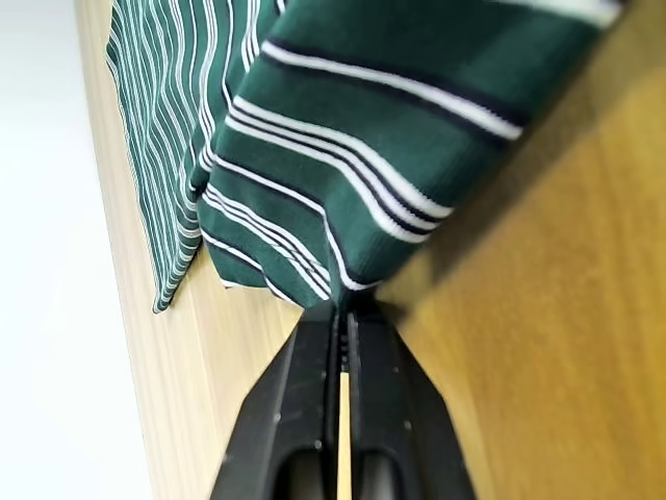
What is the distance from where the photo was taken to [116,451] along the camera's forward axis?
0.593m

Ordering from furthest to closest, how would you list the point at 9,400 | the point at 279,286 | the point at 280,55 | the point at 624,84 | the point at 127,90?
the point at 9,400, the point at 127,90, the point at 279,286, the point at 280,55, the point at 624,84

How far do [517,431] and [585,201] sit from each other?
0.186ft

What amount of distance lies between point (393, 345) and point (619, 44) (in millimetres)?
72

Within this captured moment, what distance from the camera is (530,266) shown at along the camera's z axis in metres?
0.073

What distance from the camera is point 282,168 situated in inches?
3.78

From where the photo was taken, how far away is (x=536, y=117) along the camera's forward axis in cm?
6.1

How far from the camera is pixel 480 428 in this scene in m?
0.085

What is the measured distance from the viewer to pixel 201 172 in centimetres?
15.9

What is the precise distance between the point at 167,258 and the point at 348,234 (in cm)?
21.8

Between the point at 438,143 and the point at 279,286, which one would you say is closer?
the point at 438,143

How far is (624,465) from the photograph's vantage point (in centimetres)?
6.5

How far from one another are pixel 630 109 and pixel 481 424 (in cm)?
7.8

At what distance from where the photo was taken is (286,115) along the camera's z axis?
3.30 inches

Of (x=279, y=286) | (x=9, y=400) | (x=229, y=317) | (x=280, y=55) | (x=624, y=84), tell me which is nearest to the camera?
(x=624, y=84)

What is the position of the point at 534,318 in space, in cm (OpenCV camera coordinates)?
(4.6, 1.1, 7.4)

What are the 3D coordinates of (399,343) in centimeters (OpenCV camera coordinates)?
(1.4, 1.6, 7.4)

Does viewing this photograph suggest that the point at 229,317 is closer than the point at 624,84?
No

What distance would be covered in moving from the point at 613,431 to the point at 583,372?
0.013 metres

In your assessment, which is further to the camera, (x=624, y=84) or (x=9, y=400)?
(x=9, y=400)

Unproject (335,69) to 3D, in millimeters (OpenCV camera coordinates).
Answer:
(0, -46, 72)

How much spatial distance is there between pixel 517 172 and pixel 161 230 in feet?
0.844

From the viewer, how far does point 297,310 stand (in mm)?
132
